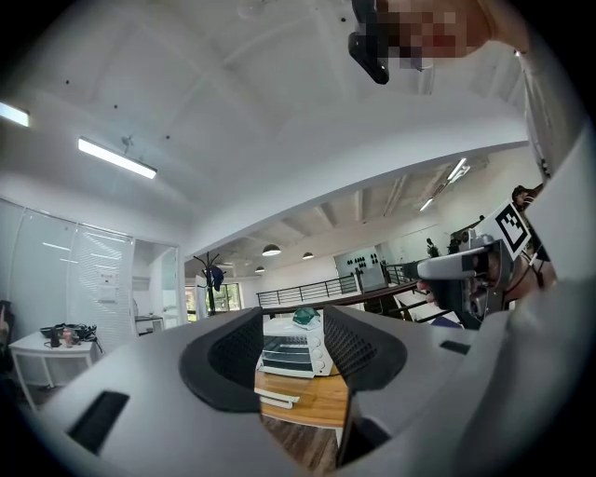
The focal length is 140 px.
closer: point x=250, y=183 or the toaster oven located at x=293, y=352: toaster oven located at x=293, y=352
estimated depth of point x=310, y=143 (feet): 6.0
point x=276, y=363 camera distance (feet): 2.1
